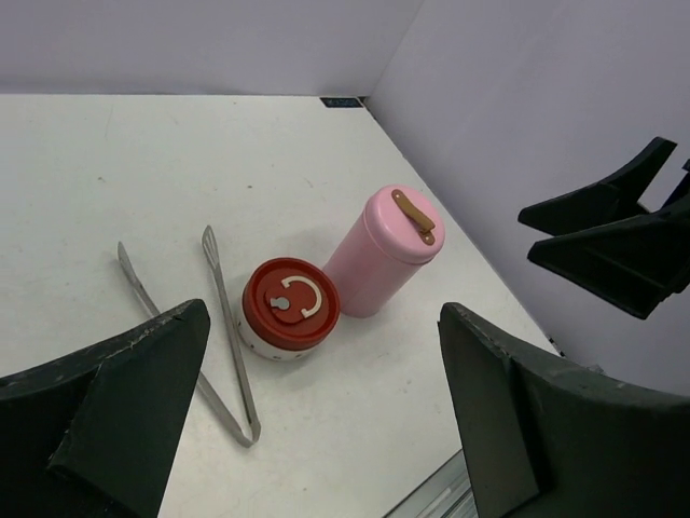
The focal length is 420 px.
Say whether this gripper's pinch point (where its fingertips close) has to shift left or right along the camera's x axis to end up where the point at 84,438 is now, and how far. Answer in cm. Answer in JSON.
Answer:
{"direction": "left", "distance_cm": 4.3}

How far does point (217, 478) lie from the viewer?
41.9 cm

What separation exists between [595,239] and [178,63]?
657 mm

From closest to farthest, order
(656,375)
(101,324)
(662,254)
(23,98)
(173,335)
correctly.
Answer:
(173,335) < (662,254) < (101,324) < (23,98) < (656,375)

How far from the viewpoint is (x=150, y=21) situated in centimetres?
59.4

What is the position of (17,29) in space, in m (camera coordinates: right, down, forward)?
(-0.396, -0.290, 0.521)

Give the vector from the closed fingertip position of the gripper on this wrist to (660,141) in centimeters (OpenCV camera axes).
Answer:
(25.4, -11.0, 17.2)

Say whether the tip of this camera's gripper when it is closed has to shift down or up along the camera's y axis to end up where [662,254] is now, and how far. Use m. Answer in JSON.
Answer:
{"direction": "up", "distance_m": 0.022}

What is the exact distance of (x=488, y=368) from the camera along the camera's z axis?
0.330ft

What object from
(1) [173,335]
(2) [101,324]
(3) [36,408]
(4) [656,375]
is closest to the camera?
(3) [36,408]

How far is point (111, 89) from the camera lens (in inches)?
25.58

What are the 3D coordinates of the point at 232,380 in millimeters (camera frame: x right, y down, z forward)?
(-119, 133, 482)

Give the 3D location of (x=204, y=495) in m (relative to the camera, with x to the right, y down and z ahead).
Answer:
(-0.128, 0.225, 0.406)

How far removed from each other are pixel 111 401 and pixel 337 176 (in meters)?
0.71

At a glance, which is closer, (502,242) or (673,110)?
(673,110)

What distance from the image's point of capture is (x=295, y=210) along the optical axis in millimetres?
676

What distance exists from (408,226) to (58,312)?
396 mm

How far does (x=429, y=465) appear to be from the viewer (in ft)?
1.73

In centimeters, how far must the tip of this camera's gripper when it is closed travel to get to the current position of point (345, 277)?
41.3

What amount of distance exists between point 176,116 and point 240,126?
0.353ft

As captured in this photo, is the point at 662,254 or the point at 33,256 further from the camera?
the point at 33,256

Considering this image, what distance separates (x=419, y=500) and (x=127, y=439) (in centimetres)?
49.1

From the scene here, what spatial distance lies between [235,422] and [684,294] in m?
0.69

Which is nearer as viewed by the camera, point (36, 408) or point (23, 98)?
point (36, 408)

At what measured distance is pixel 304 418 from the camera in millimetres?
492

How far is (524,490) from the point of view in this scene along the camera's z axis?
82 millimetres

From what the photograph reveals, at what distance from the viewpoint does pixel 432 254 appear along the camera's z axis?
0.51 meters
